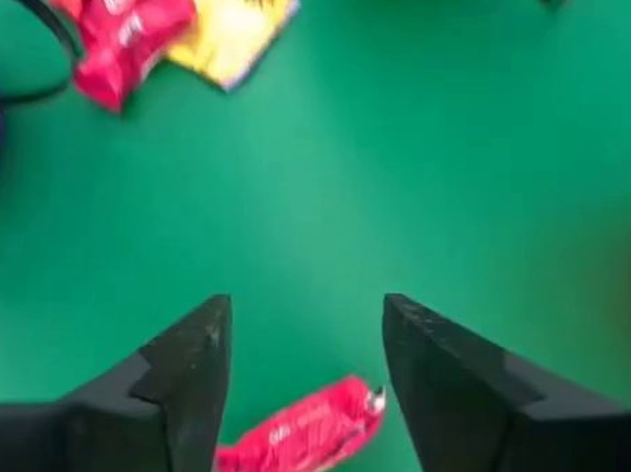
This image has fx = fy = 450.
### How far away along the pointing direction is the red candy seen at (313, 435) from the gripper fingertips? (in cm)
6 cm

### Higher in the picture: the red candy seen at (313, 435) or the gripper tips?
The gripper tips

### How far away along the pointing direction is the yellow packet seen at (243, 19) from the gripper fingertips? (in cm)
21 cm

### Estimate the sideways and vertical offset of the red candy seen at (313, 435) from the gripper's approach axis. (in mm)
11 mm to the right, then 100 mm down

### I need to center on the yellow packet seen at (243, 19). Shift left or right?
Left

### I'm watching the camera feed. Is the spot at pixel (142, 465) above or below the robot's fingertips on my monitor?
Below

